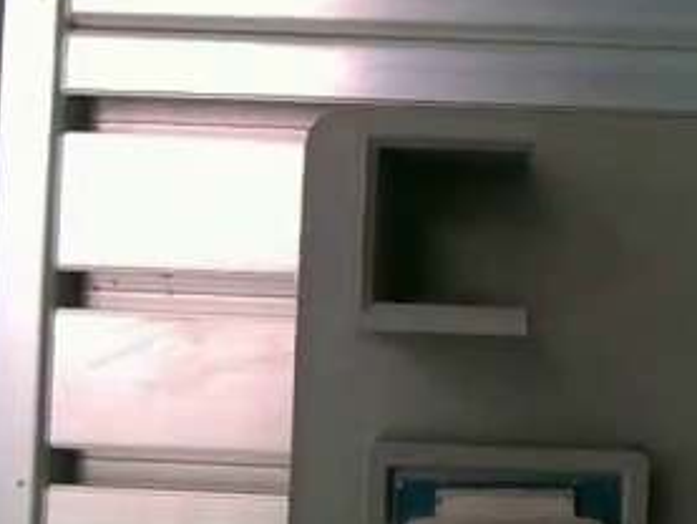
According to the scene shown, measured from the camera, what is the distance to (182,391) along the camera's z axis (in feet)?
0.755

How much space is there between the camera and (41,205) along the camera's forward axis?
0.234 meters

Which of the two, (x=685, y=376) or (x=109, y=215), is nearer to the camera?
(x=685, y=376)

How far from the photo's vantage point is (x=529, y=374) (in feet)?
0.705

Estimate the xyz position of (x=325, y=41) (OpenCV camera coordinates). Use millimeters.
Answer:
(-5, -50, 229)

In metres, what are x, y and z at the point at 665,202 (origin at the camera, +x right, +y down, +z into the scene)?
(0.069, -0.013, 0.213)

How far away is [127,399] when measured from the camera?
23.2cm

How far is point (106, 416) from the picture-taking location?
0.761 ft

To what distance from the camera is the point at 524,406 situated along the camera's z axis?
215mm

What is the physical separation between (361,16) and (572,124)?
2.13 inches

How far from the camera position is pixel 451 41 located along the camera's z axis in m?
0.226

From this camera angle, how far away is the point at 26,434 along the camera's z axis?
23.3cm

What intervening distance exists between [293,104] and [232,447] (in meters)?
0.079

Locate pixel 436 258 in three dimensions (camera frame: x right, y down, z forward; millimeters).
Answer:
(19, -1, 218)

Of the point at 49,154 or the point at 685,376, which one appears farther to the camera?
the point at 49,154

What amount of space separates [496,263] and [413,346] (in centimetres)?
2.6

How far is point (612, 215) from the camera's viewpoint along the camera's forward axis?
21.4cm

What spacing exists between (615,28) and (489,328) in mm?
86

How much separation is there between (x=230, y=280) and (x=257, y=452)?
0.128ft

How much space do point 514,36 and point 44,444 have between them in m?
0.141
